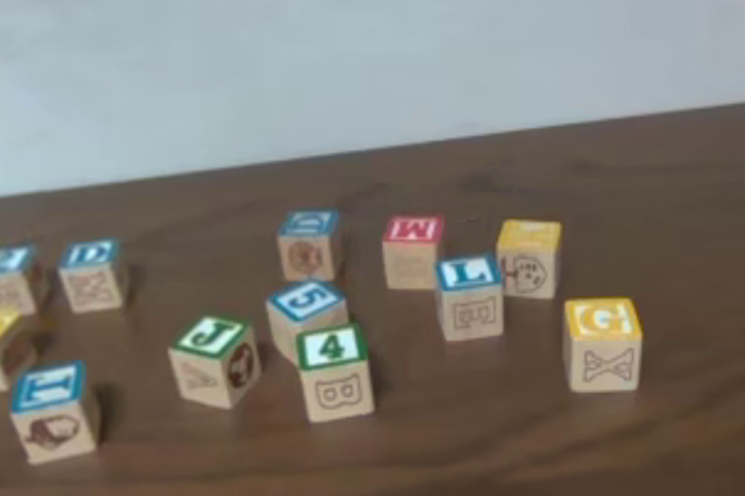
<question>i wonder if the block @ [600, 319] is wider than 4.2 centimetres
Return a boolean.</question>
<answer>False</answer>
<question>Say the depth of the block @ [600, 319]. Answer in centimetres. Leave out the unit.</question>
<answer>35.4</answer>
